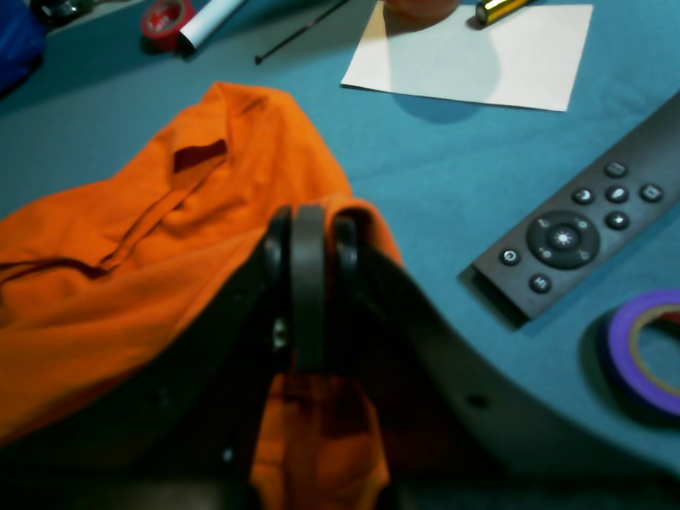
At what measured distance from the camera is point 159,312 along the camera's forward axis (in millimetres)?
190

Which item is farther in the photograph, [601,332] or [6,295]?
[6,295]

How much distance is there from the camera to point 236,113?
0.261m

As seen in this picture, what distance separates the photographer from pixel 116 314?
0.634ft

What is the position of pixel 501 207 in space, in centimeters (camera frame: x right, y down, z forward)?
(8.8, -2.6, 21.6)

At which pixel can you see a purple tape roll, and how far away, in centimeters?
(678, 350), 17.7 centimeters

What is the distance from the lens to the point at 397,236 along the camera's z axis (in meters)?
0.222

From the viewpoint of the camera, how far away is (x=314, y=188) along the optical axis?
0.753 ft

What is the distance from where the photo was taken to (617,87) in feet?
0.741

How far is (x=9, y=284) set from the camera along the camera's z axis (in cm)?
23.3

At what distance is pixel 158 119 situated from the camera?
0.291 meters

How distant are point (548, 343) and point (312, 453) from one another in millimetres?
121

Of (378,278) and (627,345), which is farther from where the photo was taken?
(627,345)

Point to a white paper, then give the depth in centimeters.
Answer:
[475,56], 25.2 centimeters

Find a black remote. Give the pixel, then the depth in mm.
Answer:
(610, 205), 192 mm

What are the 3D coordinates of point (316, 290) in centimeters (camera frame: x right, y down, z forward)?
(-0.6, 0.9, 9.4)

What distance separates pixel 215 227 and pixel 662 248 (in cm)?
24.0

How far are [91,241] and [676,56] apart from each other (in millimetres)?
366

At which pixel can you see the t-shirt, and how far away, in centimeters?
(80, 269), 24.1 centimeters

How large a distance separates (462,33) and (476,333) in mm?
197
